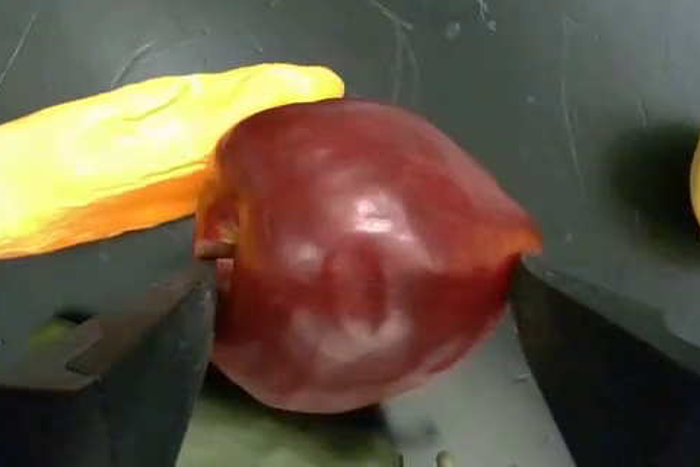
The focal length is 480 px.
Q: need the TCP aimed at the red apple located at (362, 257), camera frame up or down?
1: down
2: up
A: 2
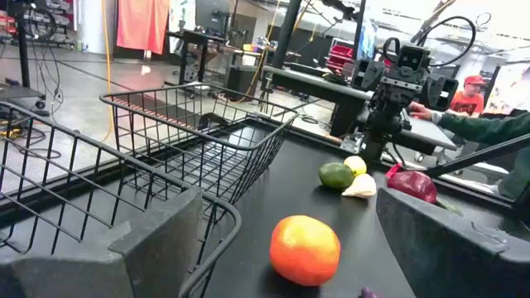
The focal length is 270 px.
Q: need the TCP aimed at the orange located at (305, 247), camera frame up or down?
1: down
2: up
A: 1
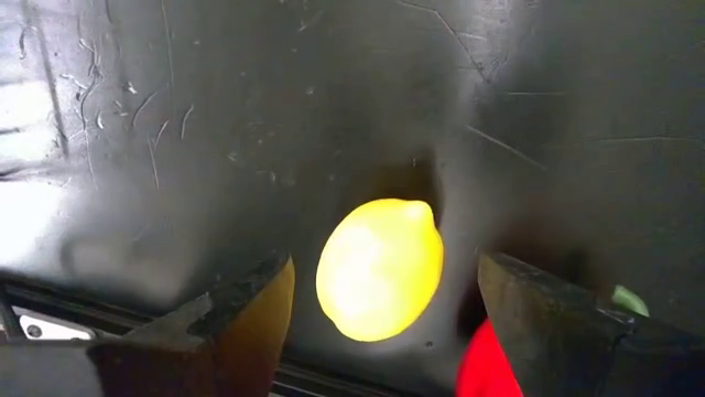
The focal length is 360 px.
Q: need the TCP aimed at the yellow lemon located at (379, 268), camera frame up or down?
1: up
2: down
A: 2
